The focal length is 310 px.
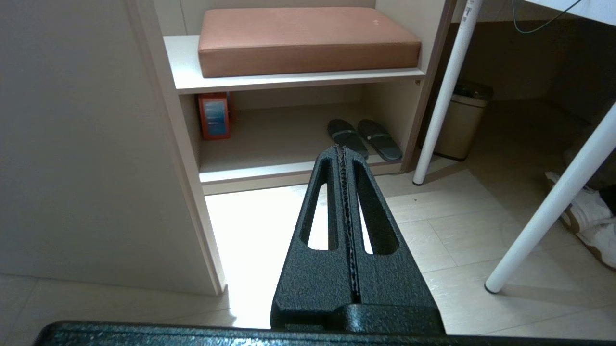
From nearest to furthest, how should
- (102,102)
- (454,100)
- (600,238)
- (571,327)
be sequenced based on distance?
(102,102) < (571,327) < (600,238) < (454,100)

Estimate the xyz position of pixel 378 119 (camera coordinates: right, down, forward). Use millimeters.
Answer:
(310, -250, 1392)

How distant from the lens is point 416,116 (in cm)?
111.6

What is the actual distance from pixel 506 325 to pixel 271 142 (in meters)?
0.986

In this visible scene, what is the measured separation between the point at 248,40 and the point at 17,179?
65.9cm

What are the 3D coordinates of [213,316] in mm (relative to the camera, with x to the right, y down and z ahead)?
(-253, 374, 808)

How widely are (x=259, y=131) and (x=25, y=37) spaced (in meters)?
0.916

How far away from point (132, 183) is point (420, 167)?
37.60 inches

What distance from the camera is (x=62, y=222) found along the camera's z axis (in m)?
0.703

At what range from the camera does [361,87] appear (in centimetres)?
149.2

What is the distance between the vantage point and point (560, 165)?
1.310 m

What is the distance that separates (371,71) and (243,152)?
577mm

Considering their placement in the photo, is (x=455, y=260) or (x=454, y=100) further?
(x=454, y=100)

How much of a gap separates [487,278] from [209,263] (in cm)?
79.8

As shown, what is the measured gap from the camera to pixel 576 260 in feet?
3.159

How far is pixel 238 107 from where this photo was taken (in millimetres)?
1453

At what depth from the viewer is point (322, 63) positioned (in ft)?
3.155

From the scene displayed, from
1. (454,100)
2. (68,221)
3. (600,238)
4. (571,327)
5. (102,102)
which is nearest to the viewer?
(102,102)

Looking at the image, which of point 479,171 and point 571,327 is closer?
point 571,327

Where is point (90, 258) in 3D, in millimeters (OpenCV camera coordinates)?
(-568, 218, 790)

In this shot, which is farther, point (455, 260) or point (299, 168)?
point (299, 168)

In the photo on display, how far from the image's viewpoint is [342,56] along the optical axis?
0.963 m

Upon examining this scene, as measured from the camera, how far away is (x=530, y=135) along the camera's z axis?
1474 mm
